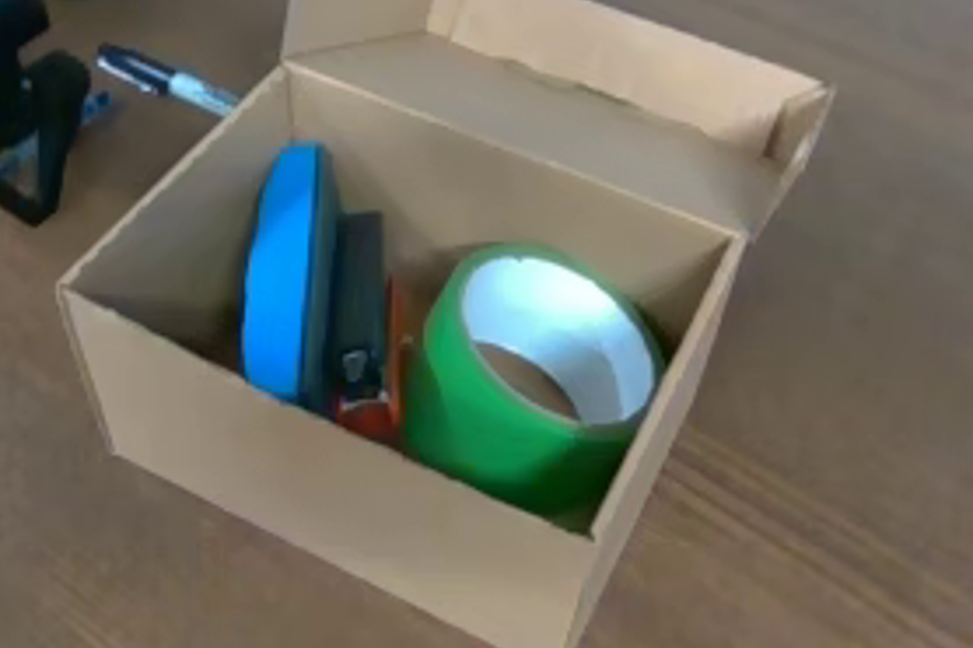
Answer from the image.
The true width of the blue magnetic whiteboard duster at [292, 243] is 30 mm.
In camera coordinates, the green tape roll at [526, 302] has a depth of 439 mm.
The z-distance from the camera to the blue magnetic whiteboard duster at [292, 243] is 413 mm.
